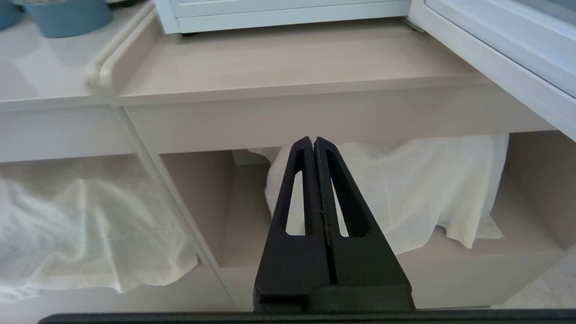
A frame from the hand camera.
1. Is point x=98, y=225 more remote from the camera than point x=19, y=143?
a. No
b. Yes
b. Yes
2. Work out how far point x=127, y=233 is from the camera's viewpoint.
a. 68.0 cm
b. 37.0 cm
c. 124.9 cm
a. 68.0 cm
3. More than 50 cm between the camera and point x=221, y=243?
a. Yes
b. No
a. Yes
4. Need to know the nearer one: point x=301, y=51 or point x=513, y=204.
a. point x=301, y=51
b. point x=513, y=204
a. point x=301, y=51
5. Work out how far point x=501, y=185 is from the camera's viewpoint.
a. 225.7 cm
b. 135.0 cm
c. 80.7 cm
c. 80.7 cm
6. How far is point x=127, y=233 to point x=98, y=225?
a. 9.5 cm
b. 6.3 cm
b. 6.3 cm
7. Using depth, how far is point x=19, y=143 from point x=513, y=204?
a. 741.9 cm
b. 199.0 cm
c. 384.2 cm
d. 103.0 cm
d. 103.0 cm
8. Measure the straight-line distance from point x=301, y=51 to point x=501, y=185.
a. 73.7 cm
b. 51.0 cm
a. 73.7 cm
